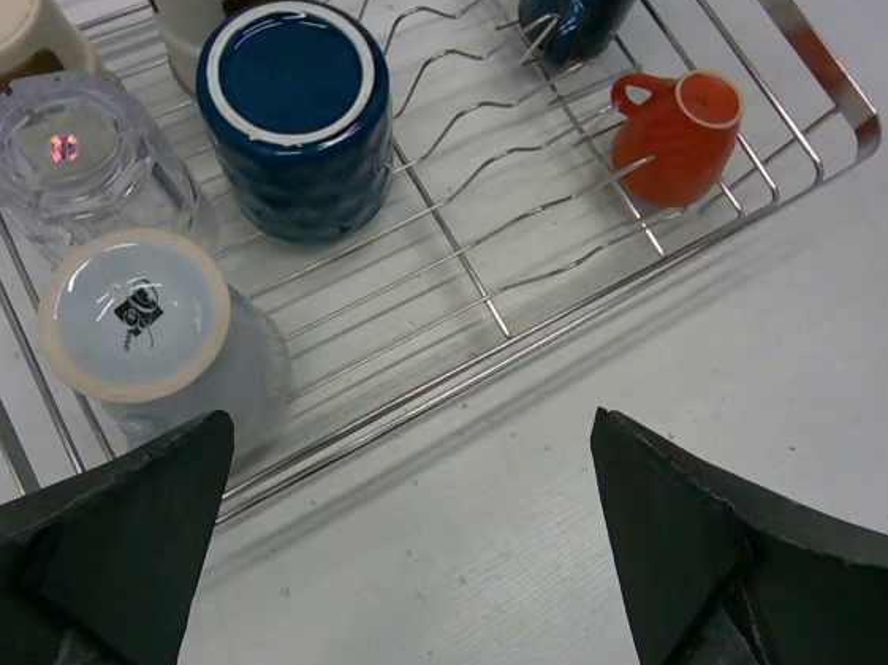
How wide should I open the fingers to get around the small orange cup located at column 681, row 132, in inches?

2.6 in.

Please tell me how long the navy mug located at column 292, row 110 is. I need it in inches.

4.4 in.

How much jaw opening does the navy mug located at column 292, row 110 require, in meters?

0.076 m.

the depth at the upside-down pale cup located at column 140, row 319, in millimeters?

224 mm.

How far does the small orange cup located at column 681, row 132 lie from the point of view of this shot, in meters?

0.321 m.

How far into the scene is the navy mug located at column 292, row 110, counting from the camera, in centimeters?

25.6 cm.

